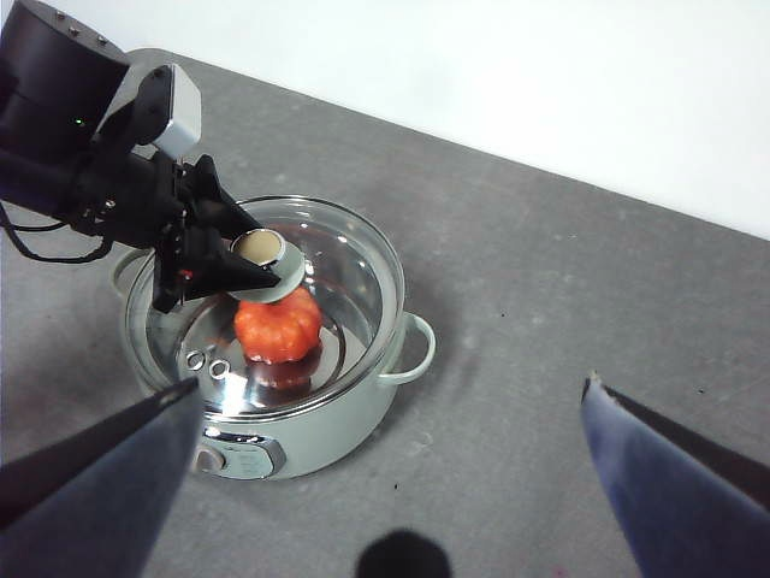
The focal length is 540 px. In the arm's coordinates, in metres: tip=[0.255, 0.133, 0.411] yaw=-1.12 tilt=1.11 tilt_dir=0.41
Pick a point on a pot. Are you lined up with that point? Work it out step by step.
Pot: at (282, 420)
Spot straight below the gripper: below the image
Gap right in the image ≈ -0.061 m
Gap up in the image ≈ 0.131 m
Image right, in the arm's axes = (cos(yaw), sin(yaw)) = (cos(-1.12), sin(-1.12)) = (0.436, -0.900)
Image up, in the arm's axes = (-sin(yaw), cos(yaw)) = (0.900, 0.436)
Move = gap right × image right + gap up × image up = -0.061 × (0.436, -0.900) + 0.131 × (0.900, 0.436) = (0.091, 0.112) m
New position = tip + move = (0.255, 0.133) + (0.091, 0.112) = (0.346, 0.245) m
Length of the move = √(0.091² + 0.112²) = 0.144 m
Lined up (within 0.02 m)? 0.144 ≥ 0.02, so no
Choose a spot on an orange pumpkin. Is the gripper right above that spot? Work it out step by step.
Orange pumpkin: at (277, 331)
Spot straight below the gripper: below the image
Gap right in the image ≈ -0.083 m
Gap up in the image ≈ 0.233 m
Image right, in the arm's axes = (cos(yaw), sin(yaw)) = (cos(-1.12), sin(-1.12)) = (0.436, -0.900)
Image up, in the arm's axes = (-sin(yaw), cos(yaw)) = (0.900, 0.436)
Move = gap right × image right + gap up × image up = -0.083 × (0.436, -0.900) + 0.233 × (0.900, 0.436) = (0.174, 0.176) m
New position = tip + move = (0.255, 0.133) + (0.174, 0.176) = (0.429, 0.309) m
Length of the move = √(0.174² + 0.176²) = 0.247 m
Lined up (within 0.02 m)? 0.247 ≥ 0.02, so no
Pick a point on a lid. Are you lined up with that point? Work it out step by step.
Lid: at (354, 277)
Spot straight below the gripper: below the image
Gap right in the image ≈ -0.016 m
Gap up in the image ≈ 0.306 m
Image right, in the arm's axes = (cos(yaw), sin(yaw)) = (cos(-1.12), sin(-1.12)) = (0.436, -0.900)
Image up, in the arm's axes = (-sin(yaw), cos(yaw)) = (0.900, 0.436)
Move = gap right × image right + gap up × image up = -0.016 × (0.436, -0.900) + 0.306 × (0.900, 0.436) = (0.268, 0.148) m
New position = tip + move = (0.255, 0.133) + (0.268, 0.148) = (0.523, 0.281) m
Length of the move = √(0.268² + 0.148²) = 0.306 m
Lined up (within 0.02 m)? 0.306 ≥ 0.02, so no
